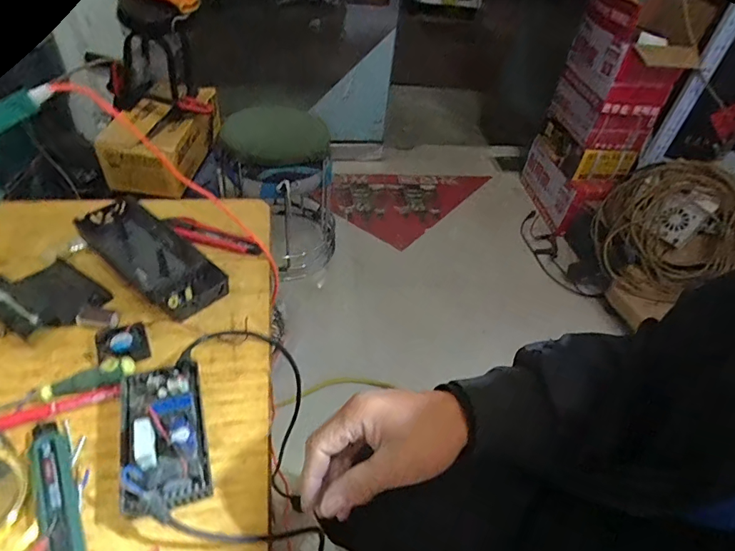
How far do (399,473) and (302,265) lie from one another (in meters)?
1.13

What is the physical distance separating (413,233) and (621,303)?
686 mm

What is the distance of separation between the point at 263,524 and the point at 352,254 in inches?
47.49

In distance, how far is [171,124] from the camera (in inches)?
51.10

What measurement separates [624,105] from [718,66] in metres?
0.30

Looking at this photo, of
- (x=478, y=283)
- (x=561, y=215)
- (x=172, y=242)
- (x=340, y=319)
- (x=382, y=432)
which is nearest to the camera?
(x=382, y=432)

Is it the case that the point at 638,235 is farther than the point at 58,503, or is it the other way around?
the point at 638,235

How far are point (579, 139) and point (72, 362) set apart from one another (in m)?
1.54

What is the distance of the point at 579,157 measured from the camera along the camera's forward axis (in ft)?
4.82

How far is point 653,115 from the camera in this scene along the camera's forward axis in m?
1.37

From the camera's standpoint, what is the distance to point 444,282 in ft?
4.93

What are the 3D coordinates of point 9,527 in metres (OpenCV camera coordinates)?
(-0.292, 0.206, 0.368)

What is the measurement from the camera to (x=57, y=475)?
1.277 ft

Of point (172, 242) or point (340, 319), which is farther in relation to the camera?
point (340, 319)

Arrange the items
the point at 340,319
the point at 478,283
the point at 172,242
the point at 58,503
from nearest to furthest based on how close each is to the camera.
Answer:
the point at 58,503, the point at 172,242, the point at 340,319, the point at 478,283

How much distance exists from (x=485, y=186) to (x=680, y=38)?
0.75 m

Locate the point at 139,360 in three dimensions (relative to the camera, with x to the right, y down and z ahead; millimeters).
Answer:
(-246, 91, 487)

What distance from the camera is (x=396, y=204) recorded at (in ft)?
5.43

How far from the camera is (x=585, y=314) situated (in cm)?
135.4

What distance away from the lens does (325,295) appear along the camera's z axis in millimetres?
1269

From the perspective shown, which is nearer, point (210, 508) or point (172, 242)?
point (210, 508)

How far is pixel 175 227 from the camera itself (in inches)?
24.64

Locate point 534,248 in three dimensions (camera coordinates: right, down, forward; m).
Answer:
(0.576, -0.095, 1.559)
